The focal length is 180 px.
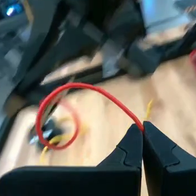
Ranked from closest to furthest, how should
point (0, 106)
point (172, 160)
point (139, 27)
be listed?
1. point (172, 160)
2. point (139, 27)
3. point (0, 106)

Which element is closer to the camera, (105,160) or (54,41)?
(105,160)

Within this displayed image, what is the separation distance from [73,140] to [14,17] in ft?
6.406

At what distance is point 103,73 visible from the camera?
507 mm

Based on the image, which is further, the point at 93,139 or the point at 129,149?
the point at 93,139

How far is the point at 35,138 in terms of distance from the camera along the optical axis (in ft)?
1.313

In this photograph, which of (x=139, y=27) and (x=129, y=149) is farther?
(x=139, y=27)

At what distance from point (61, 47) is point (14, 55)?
291.2 cm

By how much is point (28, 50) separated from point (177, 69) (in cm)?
36.7

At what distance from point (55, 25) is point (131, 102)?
27.7 cm

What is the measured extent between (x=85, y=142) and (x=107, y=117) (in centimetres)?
7.2

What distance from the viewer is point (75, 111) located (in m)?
0.466

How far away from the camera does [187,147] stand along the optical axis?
28.6cm

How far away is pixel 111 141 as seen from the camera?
35.7 cm

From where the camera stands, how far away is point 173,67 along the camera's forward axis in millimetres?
440

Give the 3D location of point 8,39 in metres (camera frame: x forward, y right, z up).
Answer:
(2.385, -1.076, 0.712)

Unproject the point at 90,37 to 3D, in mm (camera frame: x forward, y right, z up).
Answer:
(165, -6, 54)

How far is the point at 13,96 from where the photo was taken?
0.589 feet

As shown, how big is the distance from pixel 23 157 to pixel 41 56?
322mm

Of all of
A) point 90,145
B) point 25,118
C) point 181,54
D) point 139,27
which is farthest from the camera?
point 25,118

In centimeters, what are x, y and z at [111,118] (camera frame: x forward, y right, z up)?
(40.2, 3.0, -4.5)

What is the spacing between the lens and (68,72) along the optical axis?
2.016ft

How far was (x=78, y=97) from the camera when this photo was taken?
0.502 meters
